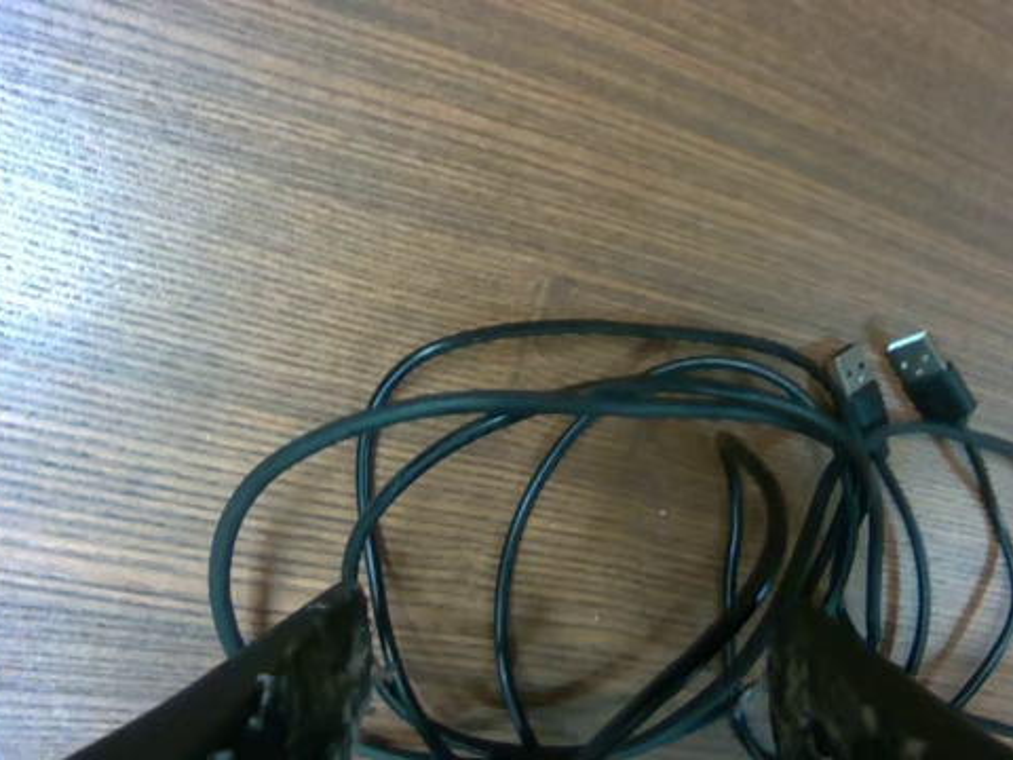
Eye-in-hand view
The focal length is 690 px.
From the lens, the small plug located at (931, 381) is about 204 millimetres away.
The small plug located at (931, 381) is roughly 15 millimetres across.
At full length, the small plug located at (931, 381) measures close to 33 millimetres.
